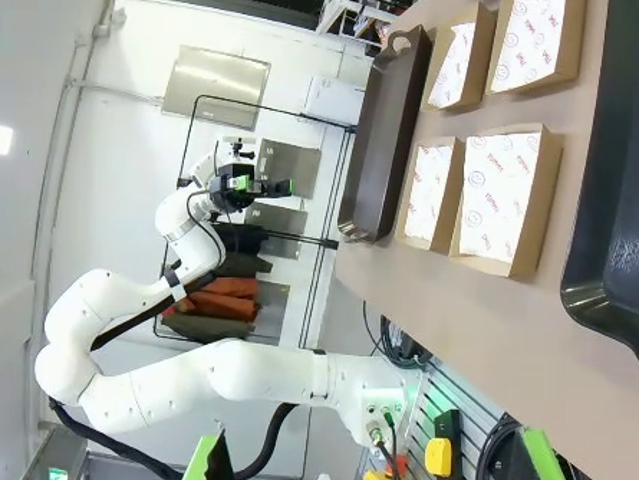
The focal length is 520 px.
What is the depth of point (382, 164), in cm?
93.7
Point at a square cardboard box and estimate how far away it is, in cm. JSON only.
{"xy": [431, 200], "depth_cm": 68.0}
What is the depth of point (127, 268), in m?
4.201
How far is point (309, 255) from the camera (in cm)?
453.5
